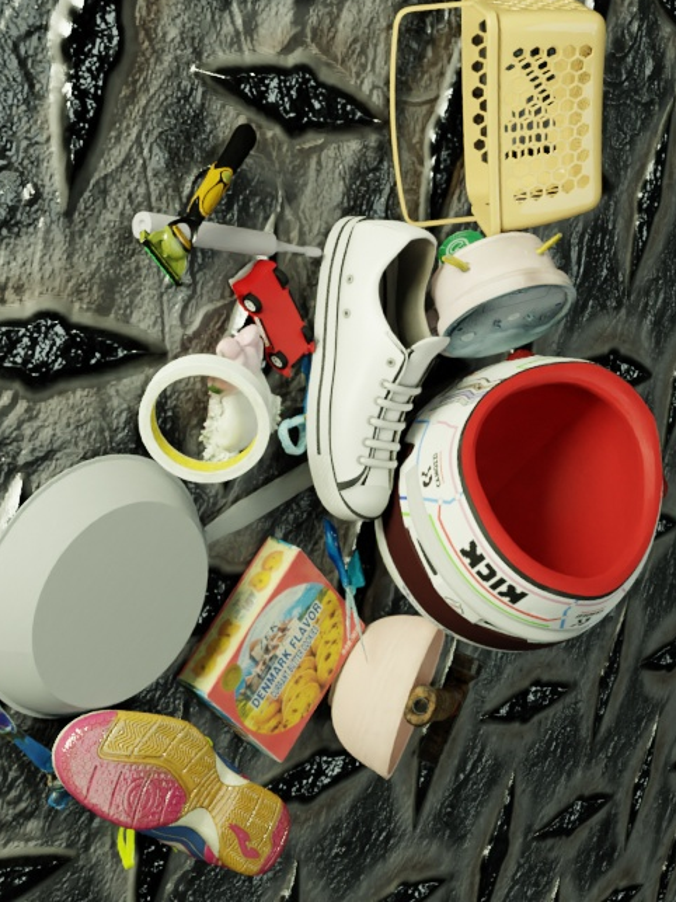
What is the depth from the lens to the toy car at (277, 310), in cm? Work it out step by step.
Edges: (248, 264), (299, 367)
True size parallel to the image plane: about 8.8 cm
Size in pixels = sqrt((299 - 248)^2 + (367 - 264)^2) = 115 px
Focal length: about 1290 px
Distance = focal length * true size / size in pixels = 1290 * 8.8 / 115 = 98.7 cm
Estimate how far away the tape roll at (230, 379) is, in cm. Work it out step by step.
Edges: (138, 418), (277, 418)
True size parallel to the image plane: about 9.9 cm
Size in pixels = 277 - 138 = 139 px
Distance = focal length * true size / size in pixels = 1290 * 9.9 / 139 = 91.9 cm
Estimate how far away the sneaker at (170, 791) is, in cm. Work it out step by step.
Edges: (57, 735), (290, 829)
True size parallel to the image plane: about 19.2 cm
Size in pixels = sqrt((290 - 57)^2 + (829 - 735)^2) = 251 px
Distance = focal length * true size / size in pixels = 1290 * 19.2 / 251 = 98.7 cm
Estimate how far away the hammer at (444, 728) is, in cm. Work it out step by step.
Edges: (469, 654), (420, 763)
True size parallel to the image plane: about 11.1 cm
Size in pixels = sqrt((469 - 420)^2 + (763 - 654)^2) = 120 px
Distance = focal length * true size / size in pixels = 1290 * 11.1 / 120 = 119.3 cm
